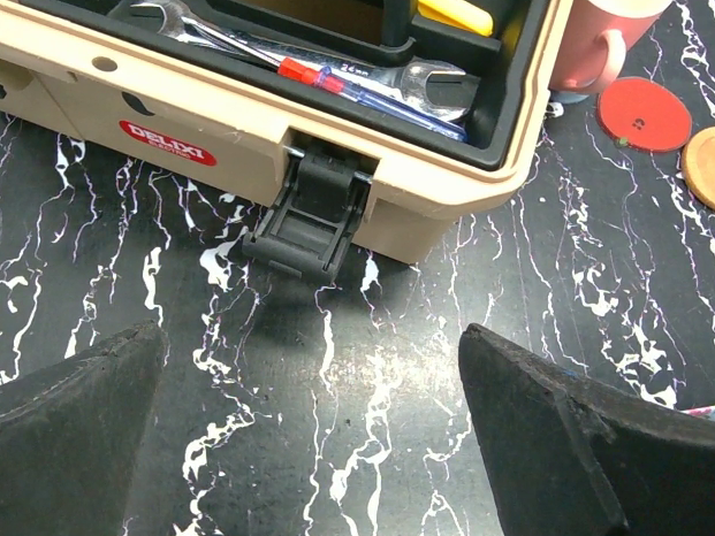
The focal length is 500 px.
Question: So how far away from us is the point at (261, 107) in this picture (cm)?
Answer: about 25.4 centimeters

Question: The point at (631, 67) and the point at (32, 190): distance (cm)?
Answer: about 57.0 centimeters

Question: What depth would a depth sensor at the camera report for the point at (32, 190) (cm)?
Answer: about 40.4 centimeters

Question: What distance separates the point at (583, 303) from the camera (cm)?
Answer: about 42.2 centimeters

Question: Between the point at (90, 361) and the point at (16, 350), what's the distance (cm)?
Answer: about 33.3 centimeters

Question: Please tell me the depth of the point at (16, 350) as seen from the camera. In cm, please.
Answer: about 36.1 centimeters

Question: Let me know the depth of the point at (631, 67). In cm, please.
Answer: about 50.8 centimeters

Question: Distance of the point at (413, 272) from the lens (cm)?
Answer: about 41.6 centimeters

